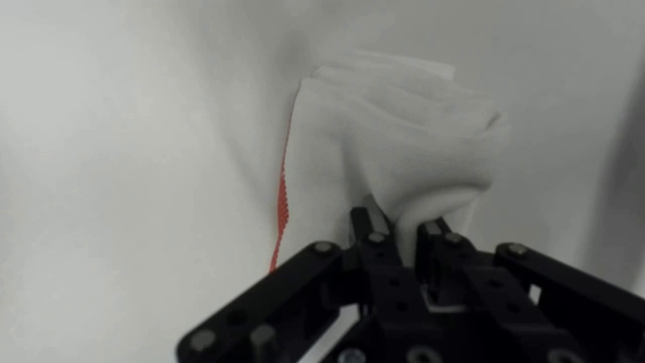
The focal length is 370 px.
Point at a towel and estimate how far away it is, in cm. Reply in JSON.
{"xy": [397, 136], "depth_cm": 14.3}
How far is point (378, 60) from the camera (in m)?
0.176
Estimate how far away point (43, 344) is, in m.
0.254
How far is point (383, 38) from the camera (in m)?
0.181
